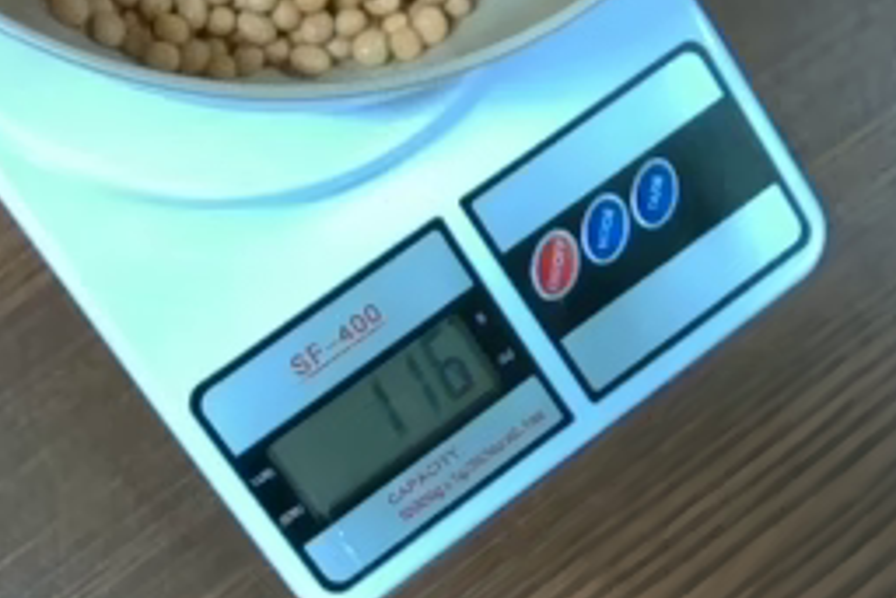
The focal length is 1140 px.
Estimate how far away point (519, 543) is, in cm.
27.3
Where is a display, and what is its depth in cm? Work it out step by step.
Location: (432, 382)
Edges: (294, 485), (477, 350)
Size in pixels = sqrt((477 - 294)^2 + (485 - 350)^2) = 227 px
Physical size ≈ 5.0 cm
Depth = focal length * physical size / size in pixels = 1140 * 5.0 / 227 = 25.1 cm
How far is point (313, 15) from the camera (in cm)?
21.6
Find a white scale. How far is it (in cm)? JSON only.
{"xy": [386, 326], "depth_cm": 24.9}
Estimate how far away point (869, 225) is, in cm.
28.8
